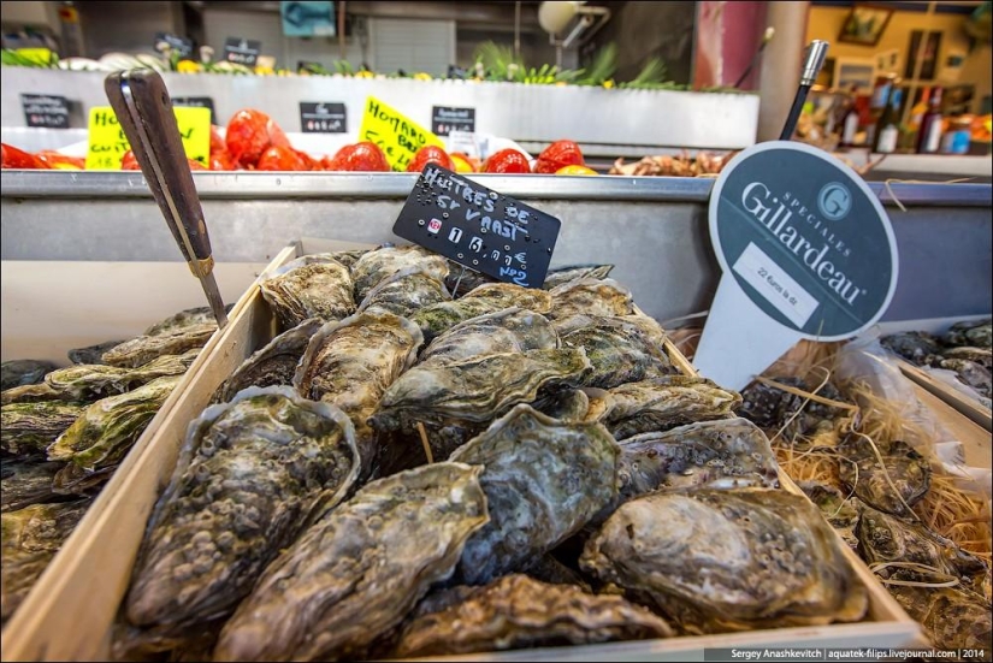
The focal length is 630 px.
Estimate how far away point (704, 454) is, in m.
0.341
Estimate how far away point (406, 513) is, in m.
0.279
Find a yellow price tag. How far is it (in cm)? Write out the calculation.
Position in the image: (118, 142)
Edge pixels: (89, 141), (210, 131)
Size in pixels = √((210 - 89)² + (141 - 131)²) = 121 px
Real size ≈ 13.4 cm
Distance from the camera = focal length × real size / size in pixels = 630 × 13.4 / 121 = 69.8 cm
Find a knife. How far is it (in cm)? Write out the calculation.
Position in the image: (166, 167)
Edge pixels: (128, 71), (224, 324)
Size in pixels = √((224 - 128)² + (324 - 71)²) = 271 px
Real size ≈ 14.0 cm
Distance from the camera = focal length × real size / size in pixels = 630 × 14.0 / 271 = 32.5 cm
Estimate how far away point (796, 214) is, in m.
0.529
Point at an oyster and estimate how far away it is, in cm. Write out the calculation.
Position in the image: (730, 558)
Edge pixels: (590, 539), (864, 587)
Size in pixels = √((864 - 590)² + (587 - 539)²) = 278 px
Real size ≈ 12.5 cm
Distance from the camera = focal length × real size / size in pixels = 630 × 12.5 / 278 = 28.3 cm
